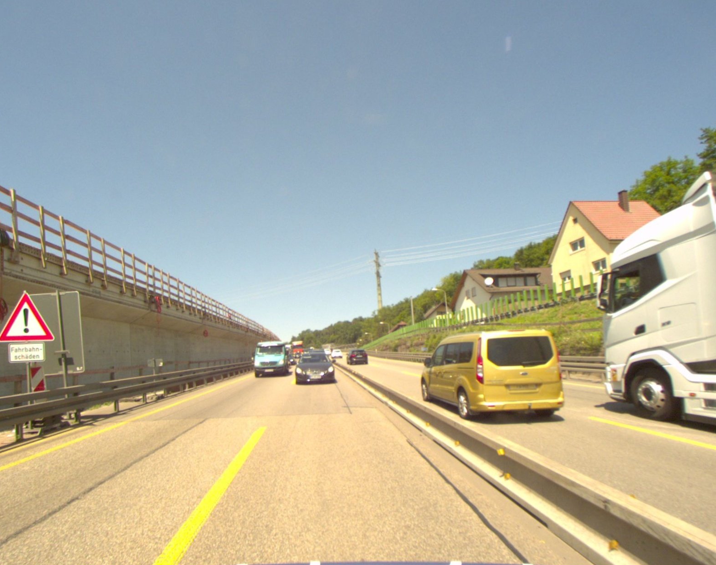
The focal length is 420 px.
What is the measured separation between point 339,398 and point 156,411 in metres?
5.80

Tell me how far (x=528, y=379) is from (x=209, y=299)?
29.2 metres

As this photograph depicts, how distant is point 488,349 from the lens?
7.57 meters

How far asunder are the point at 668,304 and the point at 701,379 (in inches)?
53.5

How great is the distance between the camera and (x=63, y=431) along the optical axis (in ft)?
27.6

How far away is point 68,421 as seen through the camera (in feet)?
29.6

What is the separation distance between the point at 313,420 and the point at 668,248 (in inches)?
293

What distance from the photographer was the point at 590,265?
43353 mm

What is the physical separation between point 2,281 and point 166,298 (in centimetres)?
1246

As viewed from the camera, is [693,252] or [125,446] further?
[693,252]

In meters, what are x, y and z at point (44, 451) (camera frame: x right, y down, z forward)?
(-5.85, 3.09, 6.75)

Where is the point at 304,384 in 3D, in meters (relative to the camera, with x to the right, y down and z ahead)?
(-2.62, 4.82, 18.83)

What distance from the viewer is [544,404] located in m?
6.29

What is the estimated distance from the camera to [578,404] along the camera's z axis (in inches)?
255

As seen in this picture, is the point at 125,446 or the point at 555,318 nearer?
the point at 125,446

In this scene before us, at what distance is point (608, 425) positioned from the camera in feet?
20.4

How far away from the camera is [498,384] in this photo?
680 cm

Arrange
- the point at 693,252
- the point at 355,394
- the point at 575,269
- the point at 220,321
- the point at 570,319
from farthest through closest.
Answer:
the point at 575,269 → the point at 220,321 → the point at 570,319 → the point at 355,394 → the point at 693,252

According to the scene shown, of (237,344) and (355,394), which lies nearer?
(355,394)

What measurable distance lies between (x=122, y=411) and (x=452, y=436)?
1060cm

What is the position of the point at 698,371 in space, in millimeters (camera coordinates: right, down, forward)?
(5291, 1458, 7001)

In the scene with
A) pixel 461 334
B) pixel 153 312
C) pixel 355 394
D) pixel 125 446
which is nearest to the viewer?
pixel 125 446

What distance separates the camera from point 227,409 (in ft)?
38.1
